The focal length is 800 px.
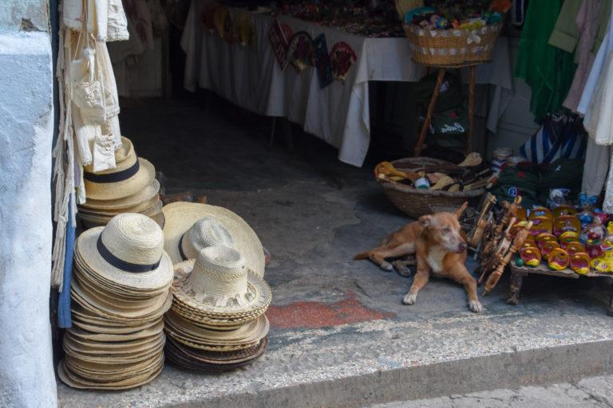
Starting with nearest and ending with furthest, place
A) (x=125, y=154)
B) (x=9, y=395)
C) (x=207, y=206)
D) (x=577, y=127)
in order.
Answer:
(x=9, y=395)
(x=125, y=154)
(x=207, y=206)
(x=577, y=127)

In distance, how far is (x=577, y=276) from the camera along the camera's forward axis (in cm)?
454

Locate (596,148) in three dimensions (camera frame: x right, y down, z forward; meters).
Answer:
(1.84, -0.35, 5.05)

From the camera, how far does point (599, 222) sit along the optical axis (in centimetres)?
482

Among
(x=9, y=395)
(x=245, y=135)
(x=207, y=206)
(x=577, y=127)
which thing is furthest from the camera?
(x=245, y=135)

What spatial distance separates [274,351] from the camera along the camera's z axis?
13.4 feet

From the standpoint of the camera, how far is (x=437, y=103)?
21.4 ft

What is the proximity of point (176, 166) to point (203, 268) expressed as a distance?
12.2 feet

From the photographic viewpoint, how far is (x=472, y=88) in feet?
20.8

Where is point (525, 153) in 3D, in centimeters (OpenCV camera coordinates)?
(170, -39, 617)

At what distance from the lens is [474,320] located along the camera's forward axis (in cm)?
452

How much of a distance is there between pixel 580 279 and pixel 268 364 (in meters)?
2.31

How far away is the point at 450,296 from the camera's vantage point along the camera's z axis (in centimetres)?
486

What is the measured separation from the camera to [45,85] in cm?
305

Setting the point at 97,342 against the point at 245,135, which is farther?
the point at 245,135

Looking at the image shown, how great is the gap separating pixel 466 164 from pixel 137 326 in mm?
3481

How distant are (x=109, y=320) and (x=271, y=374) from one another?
83 centimetres

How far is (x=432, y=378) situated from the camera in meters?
4.05

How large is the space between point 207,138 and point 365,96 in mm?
2681

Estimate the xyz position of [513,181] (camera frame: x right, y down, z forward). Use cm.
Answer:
(149, -16, 571)

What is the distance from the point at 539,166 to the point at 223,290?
120 inches

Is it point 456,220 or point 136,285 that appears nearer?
point 136,285

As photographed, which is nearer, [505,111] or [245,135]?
[505,111]
